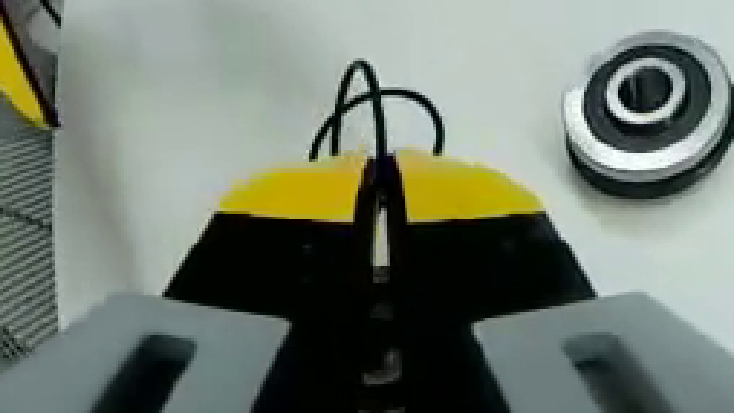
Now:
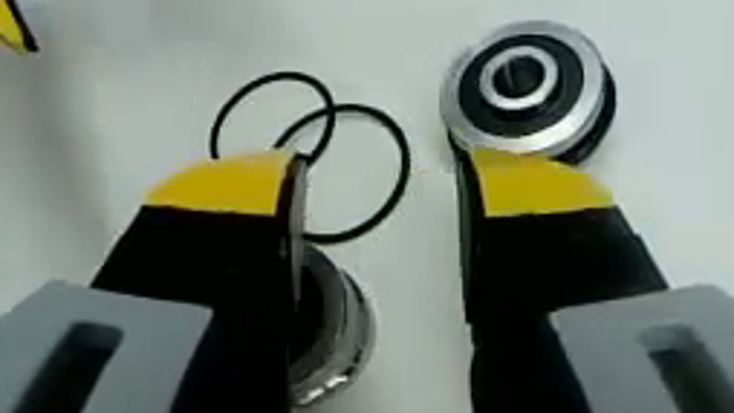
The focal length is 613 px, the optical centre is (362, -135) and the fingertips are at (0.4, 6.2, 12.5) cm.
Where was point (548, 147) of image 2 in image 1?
[676, 163]
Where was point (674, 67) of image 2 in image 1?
out of view
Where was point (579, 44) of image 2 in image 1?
[703, 55]
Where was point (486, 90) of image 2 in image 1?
[612, 104]
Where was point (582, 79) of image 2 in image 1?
[709, 92]
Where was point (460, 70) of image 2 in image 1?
[584, 82]
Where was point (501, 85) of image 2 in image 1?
[627, 98]
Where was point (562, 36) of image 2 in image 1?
[685, 46]
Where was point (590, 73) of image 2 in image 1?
[717, 86]
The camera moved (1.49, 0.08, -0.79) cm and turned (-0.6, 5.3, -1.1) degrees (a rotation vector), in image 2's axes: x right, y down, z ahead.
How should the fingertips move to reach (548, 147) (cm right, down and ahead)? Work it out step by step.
Same point in image 1: (676, 163)
Lens distortion: too large to triangulate
Depth by eye ≈ 12.2 cm
Right of the camera ≈ 4.2 cm
Down from the camera ≈ 6.3 cm
Offset = (right, down, depth) - fingertips = (4.2, 6.3, 12.2) - (0.4, 6.2, 12.5) = (3.8, 0.1, -0.3) cm
Between the fingers? maybe
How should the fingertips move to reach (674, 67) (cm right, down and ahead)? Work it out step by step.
Same point in image 1: out of view, so can't triangulate
Depth by eye ≈ 14.1 cm
Right of the camera ≈ 8.3 cm
Down from the camera ≈ 5.4 cm
Offset = (right, down, depth) - fingertips = (8.3, 5.4, 14.1) - (0.4, 6.2, 12.5) = (7.9, -0.8, 1.6) cm
Between the fingers? no
